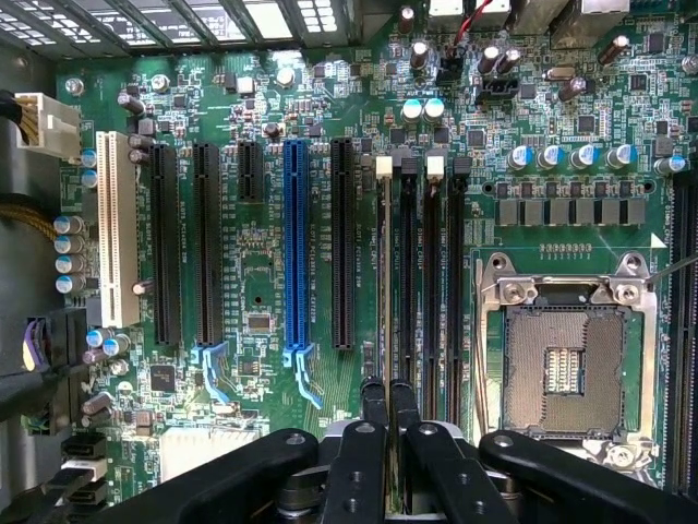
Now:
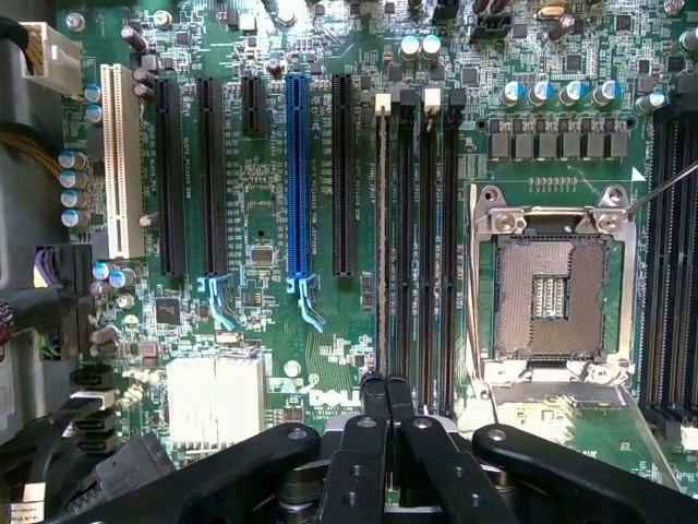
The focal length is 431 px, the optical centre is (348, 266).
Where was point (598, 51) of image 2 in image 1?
[611, 112]
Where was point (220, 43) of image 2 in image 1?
[218, 106]
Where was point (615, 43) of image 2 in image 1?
[630, 103]
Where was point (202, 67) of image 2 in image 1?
[199, 130]
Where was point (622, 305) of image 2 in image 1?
[643, 380]
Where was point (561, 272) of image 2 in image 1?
[575, 344]
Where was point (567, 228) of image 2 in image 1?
[581, 298]
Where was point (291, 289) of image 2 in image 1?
[288, 363]
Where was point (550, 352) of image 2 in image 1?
[564, 429]
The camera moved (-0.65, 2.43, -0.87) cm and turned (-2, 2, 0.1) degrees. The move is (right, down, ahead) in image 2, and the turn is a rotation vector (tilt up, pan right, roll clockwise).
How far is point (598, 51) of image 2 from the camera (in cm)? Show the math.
Match in image 1: (611, 112)
Lens distortion: small
With the camera's turn undone = (611, 112) rotated by (2, -2, -0.1) degrees = (594, 98)
Shift in y = 98 - 51 = 47 px
Pixels from centre = 98 - 266 = -168 px
Depth = (focal length * move down - pixels from centre * move ahead) / shift = (431 * 2.43 - (-168) * (-0.87)) / 47 = (1047.33 - 146.16) / 47 = 901.17 / 47 = 19.2 cm
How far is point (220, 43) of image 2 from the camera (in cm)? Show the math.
Match in image 1: (218, 106)
Lens distortion: small
With the camera's turn undone = (218, 106) rotated by (2, -2, -0.1) degrees = (199, 87)
Shift in y = 87 - 43 = 44 px
Pixels from centre = 87 - 266 = -179 px
Depth = (focal length * move down - pixels from centre * move ahead) / shift = (431 * 2.43 - (-179) * (-0.87)) / 44 = (1047.33 - 155.73) / 44 = 891.6 / 44 = 20.3 cm
